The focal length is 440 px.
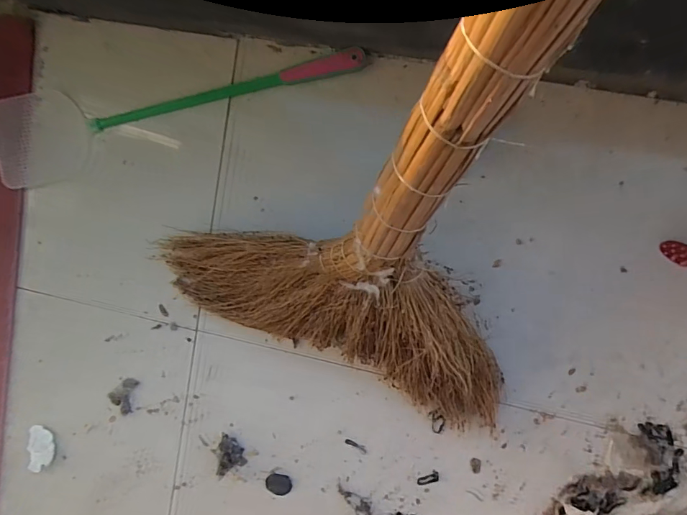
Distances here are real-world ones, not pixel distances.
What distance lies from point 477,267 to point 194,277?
1.100 feet

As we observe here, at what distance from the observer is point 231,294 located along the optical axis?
1.656ft

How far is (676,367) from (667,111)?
0.276 meters

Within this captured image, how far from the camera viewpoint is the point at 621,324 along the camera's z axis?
46.7 centimetres

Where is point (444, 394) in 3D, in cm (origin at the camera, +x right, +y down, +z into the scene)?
(11.2, 15.0, 47.2)

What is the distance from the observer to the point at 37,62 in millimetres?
588

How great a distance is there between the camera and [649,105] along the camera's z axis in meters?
0.440

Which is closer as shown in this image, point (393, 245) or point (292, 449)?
point (393, 245)

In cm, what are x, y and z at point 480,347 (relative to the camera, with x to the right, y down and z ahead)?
(14.3, 9.3, 44.4)

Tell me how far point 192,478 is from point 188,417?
0.271 feet

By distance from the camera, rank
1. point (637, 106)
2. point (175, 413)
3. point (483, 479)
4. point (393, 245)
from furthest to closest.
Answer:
1. point (175, 413)
2. point (483, 479)
3. point (637, 106)
4. point (393, 245)

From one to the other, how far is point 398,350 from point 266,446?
0.249m

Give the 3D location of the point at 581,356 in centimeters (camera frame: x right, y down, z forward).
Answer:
(27.0, 11.2, 47.8)

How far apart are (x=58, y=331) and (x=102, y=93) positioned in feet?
1.055

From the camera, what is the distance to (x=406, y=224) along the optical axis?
27.4 cm

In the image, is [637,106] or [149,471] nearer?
[637,106]

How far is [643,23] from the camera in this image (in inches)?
12.52

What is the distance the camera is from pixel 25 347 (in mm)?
620

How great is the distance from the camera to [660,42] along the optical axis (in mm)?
336

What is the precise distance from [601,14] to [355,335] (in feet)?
1.112

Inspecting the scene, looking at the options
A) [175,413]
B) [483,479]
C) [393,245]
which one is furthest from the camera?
[175,413]

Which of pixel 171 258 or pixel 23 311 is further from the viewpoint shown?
pixel 23 311

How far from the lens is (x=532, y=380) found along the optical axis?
0.489 m
